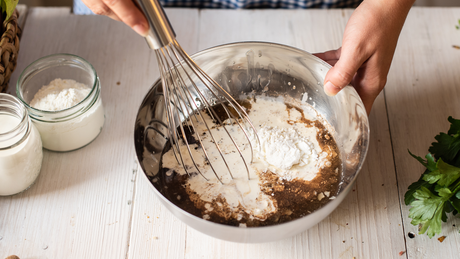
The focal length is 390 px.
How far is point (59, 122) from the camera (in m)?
0.79
